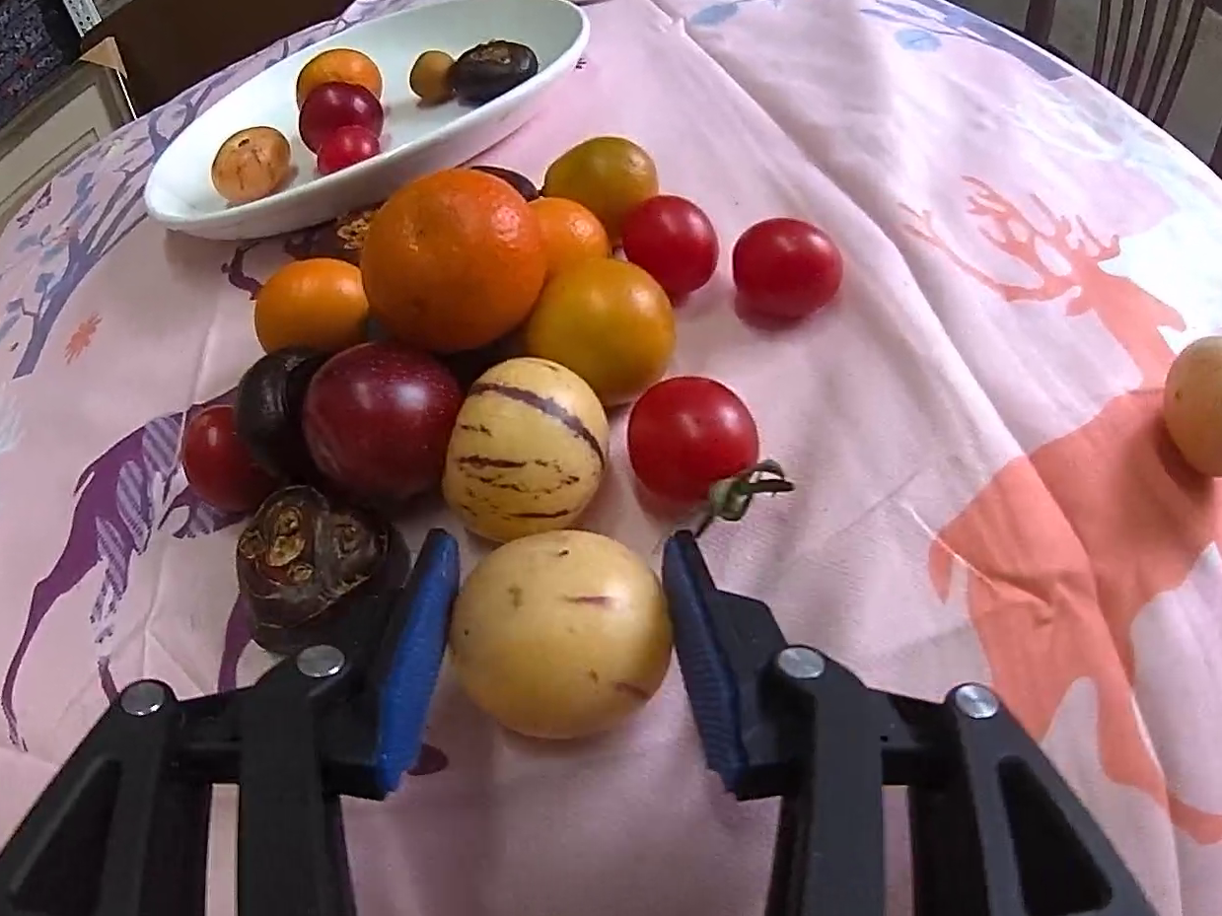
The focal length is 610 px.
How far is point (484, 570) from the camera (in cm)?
10.8
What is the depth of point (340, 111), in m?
0.242
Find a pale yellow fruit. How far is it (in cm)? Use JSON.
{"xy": [563, 633], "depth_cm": 9.5}
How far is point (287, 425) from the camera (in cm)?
14.0
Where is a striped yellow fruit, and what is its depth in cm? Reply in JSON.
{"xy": [526, 451], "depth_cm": 11.6}
